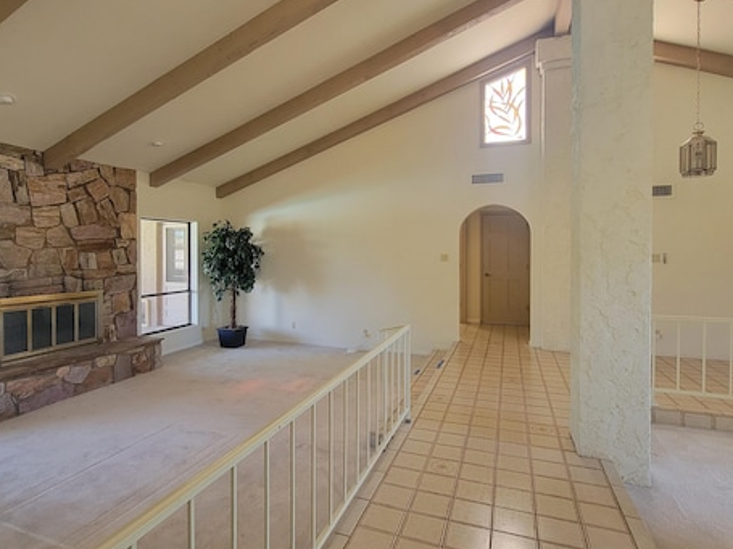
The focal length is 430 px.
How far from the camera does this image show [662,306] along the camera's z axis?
5.45 metres

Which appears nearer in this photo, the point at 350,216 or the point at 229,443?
the point at 229,443

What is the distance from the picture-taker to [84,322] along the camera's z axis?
4.95 metres

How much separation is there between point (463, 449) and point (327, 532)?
120cm

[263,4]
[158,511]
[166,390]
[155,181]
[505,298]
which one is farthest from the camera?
[505,298]

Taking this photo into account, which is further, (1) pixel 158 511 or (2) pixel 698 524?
(2) pixel 698 524

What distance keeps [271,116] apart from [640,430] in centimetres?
456

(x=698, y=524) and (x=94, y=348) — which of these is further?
(x=94, y=348)

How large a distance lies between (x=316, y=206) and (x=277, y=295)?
165cm

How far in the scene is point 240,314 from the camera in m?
7.56

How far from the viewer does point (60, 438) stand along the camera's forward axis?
139 inches

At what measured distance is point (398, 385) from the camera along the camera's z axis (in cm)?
322

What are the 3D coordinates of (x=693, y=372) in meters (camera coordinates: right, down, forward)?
(3.44, 1.02, 4.88)

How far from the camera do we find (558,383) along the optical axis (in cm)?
421

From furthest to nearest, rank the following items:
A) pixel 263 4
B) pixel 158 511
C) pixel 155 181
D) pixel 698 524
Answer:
pixel 155 181 → pixel 263 4 → pixel 698 524 → pixel 158 511

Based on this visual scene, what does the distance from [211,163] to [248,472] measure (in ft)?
14.7

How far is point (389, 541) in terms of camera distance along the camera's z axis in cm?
201

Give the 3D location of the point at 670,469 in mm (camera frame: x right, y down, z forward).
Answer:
(1985, 1269, 3055)

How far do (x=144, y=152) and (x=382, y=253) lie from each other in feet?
11.6

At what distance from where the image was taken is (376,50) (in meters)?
4.40

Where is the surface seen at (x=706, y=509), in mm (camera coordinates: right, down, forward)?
(1911, 1321, 2659)

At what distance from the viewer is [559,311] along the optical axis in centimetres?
552

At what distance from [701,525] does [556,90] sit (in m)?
4.59
